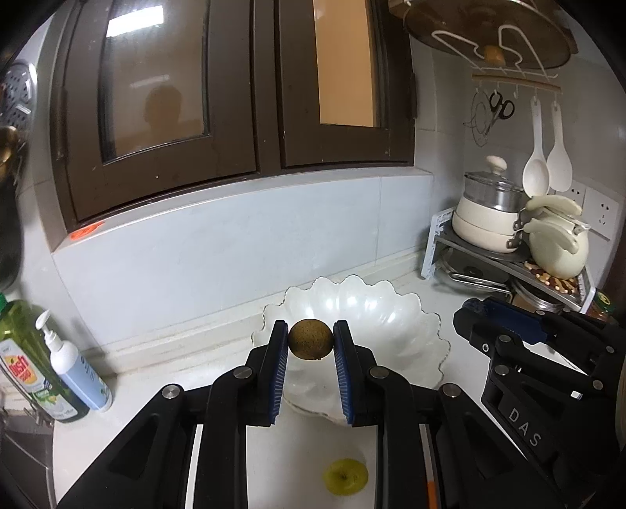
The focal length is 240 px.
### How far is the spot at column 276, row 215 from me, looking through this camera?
14.4 inches

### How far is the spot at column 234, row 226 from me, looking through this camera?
13.4 inches

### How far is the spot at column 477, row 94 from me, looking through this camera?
13.6 inches

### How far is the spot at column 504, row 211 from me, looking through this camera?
13.9 inches

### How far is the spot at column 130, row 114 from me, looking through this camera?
9.5 inches

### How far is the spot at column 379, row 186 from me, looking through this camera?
17.3 inches

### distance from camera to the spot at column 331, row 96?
15.3 inches

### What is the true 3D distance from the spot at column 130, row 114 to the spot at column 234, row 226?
10.6 inches

